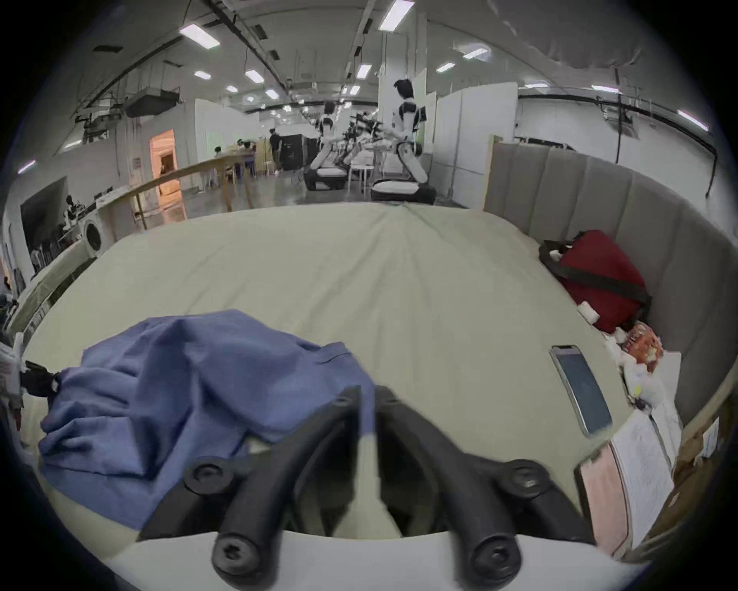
Looking through the camera, the spot at pixel (470, 161) is about 2.3 m away.
Depth comparison of the spot at pixel (223, 131) and the spot at pixel (348, 250): the farther is the spot at pixel (223, 131).
Looking through the camera, the spot at pixel (262, 147) is about 5.0 m away.
The spot at pixel (240, 137) sits deeper in the scene than the spot at pixel (319, 156), by 1.6 m.
The z-distance from the camera to the spot at pixel (361, 171) is 2.9 m.
The Euclidean distance from the spot at pixel (470, 161) to the spot at pixel (240, 137) measures 6.4 m.
